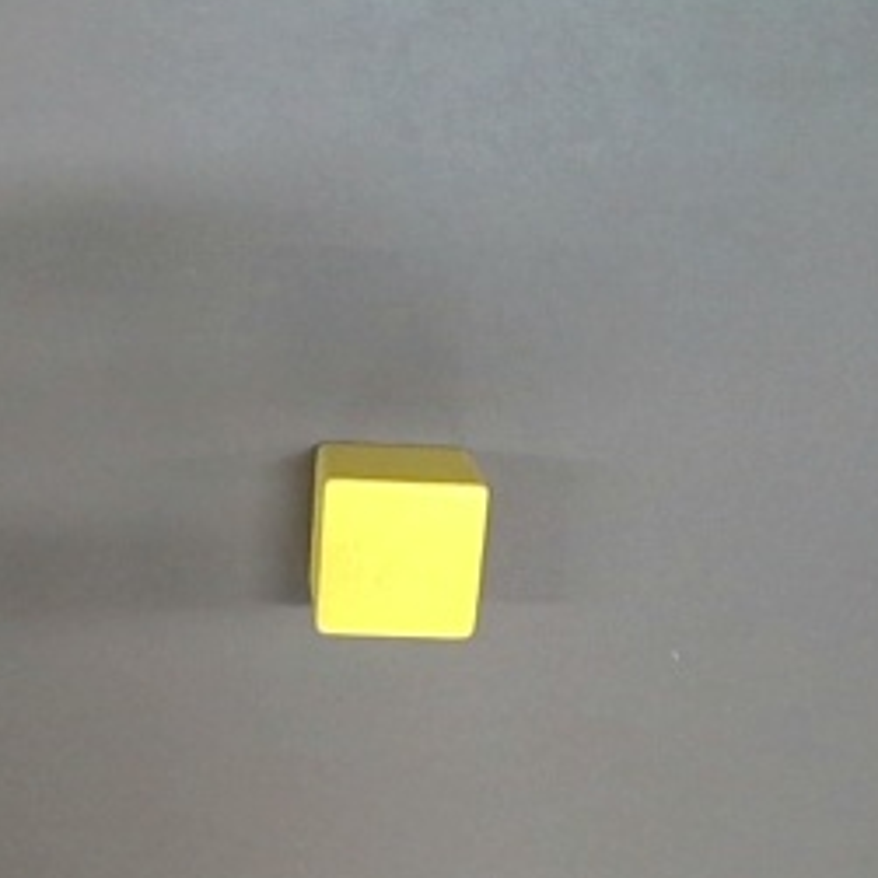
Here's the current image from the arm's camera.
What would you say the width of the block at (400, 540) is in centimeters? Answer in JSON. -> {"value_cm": 5.5}
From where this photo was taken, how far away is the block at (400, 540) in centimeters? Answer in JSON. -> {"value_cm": 41.6}
